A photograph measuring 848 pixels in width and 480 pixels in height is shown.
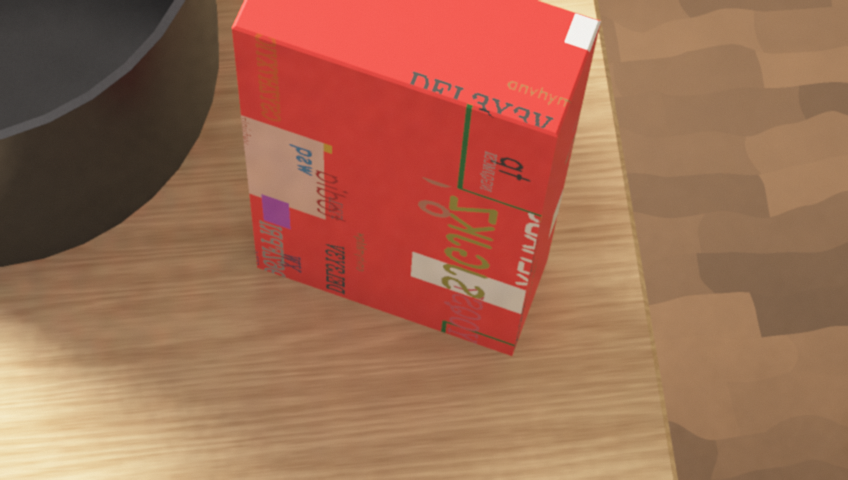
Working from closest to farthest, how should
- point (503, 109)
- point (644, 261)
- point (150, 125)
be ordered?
point (503, 109)
point (150, 125)
point (644, 261)

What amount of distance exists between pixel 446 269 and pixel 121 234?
0.416 feet

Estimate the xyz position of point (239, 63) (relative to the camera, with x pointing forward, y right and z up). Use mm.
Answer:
(558, -51, 49)

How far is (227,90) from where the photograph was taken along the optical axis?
0.718 meters

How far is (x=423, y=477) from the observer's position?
66.2 cm

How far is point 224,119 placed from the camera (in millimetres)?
714

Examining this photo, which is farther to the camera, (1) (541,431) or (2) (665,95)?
(2) (665,95)

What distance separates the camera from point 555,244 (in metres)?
0.698

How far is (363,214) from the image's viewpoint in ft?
2.032

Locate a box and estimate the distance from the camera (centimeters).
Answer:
(412,150), 56.8 centimeters

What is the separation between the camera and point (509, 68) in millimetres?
539

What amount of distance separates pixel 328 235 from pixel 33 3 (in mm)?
161

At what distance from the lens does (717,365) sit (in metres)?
1.614

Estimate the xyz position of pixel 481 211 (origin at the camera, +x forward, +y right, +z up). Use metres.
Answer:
(0.588, 0.017, 0.008)

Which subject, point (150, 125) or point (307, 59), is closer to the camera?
point (307, 59)

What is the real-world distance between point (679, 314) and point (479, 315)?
3.252ft

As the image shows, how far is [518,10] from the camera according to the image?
0.546m

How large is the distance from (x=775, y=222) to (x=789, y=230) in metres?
0.013
